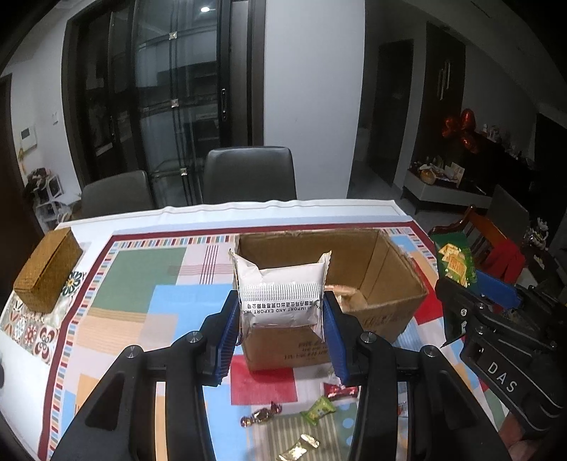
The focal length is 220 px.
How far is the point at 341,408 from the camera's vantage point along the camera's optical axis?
0.240 meters

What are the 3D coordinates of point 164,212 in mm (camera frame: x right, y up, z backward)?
(-380, 92, -640)

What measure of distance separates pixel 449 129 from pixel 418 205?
1.021 m

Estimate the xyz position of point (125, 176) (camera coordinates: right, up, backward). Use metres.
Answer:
(-0.605, 0.252, -0.665)

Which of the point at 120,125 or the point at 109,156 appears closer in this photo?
the point at 120,125

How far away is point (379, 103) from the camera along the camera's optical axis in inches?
102.44

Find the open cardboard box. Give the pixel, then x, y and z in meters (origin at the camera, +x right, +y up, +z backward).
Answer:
[386,273], at (0.171, -0.052, -0.320)

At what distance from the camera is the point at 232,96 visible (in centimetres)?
111.3

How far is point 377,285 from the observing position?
13.73 inches

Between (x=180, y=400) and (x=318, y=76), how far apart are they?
4.559ft

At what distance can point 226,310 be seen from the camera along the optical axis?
0.089 metres

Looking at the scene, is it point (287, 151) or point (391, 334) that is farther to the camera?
point (287, 151)

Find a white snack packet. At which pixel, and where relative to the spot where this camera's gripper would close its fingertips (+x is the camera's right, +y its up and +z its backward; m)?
[282, 289], offset (0.001, 0.011, 0.027)

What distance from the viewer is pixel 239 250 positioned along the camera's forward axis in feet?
0.973

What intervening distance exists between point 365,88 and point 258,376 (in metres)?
3.749

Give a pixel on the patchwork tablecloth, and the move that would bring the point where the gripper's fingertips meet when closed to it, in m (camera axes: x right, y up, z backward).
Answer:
(142,284), offset (-0.308, -0.061, -0.278)

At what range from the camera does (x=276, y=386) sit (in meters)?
0.271

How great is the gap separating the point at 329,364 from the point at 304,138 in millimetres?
1248

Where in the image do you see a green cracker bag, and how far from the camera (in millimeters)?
(455,264), 127 millimeters

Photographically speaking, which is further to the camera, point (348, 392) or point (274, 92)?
point (274, 92)

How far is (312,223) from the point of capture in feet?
1.983
